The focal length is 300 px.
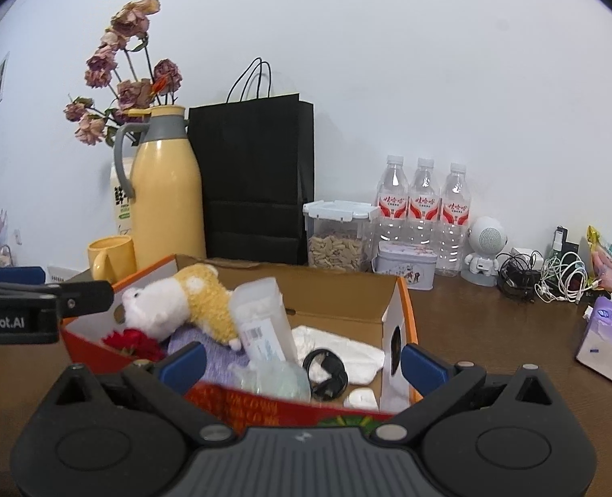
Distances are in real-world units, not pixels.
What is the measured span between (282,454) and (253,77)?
69.7 cm

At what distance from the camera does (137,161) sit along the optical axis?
43.2 cm

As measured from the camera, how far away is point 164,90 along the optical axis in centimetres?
43.3

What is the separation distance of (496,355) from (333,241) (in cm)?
31.4

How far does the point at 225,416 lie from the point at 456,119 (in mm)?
620

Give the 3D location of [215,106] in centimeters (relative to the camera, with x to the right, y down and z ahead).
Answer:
(-17.7, -28.5, 52.8)

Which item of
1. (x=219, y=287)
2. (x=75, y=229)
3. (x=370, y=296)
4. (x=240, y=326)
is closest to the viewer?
(x=240, y=326)

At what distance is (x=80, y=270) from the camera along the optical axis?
2.999ft

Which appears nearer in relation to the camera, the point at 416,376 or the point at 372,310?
the point at 416,376

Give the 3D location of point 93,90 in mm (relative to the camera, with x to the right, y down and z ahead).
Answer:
(-686, -536, 693)

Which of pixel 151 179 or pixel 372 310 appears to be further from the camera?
pixel 151 179

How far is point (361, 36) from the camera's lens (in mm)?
507

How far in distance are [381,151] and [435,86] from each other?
0.186 m

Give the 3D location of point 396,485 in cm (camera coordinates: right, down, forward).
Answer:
(1.6, 4.0, 3.7)

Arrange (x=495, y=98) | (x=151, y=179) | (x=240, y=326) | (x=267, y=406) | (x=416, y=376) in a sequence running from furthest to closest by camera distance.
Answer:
(x=495, y=98) > (x=151, y=179) > (x=240, y=326) > (x=267, y=406) > (x=416, y=376)

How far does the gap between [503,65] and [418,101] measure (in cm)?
22.9

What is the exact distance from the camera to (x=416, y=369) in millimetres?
113

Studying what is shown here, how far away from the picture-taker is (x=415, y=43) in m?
0.483

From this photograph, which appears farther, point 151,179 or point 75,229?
point 75,229

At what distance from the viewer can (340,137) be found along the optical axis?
584mm

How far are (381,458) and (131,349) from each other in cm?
21.2

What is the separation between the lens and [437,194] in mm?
531

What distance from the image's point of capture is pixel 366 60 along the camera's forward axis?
20.56 inches
